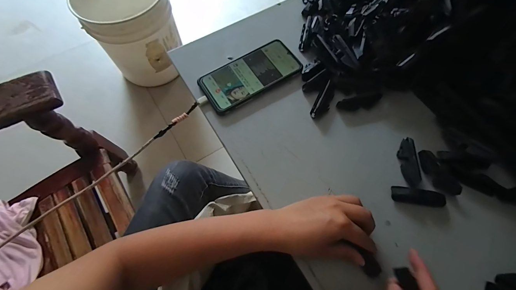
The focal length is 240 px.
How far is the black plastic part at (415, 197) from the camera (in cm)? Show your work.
Edges: (391, 192), (446, 201)
True size across the line of sight ≈ 7.8 cm
Size in pixels = √((446 - 391)² + (201 - 192)²) = 56 px
Distance = focal length · true size / size in pixels = 240 · 7.8 / 56 = 33.4 cm
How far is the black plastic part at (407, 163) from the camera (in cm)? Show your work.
Edges: (403, 138), (414, 189)
True size across the line of sight ≈ 7.6 cm
Size in pixels = √((414 - 403)² + (189 - 138)²) = 52 px
Distance = focal length · true size / size in pixels = 240 · 7.6 / 52 = 35.1 cm
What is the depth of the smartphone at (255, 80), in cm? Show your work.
Edges: (207, 99), (291, 52)
True size across the line of sight ≈ 16.6 cm
Size in pixels = √((291 - 207)² + (99 - 52)²) = 96 px
Distance = focal length · true size / size in pixels = 240 · 16.6 / 96 = 41.5 cm
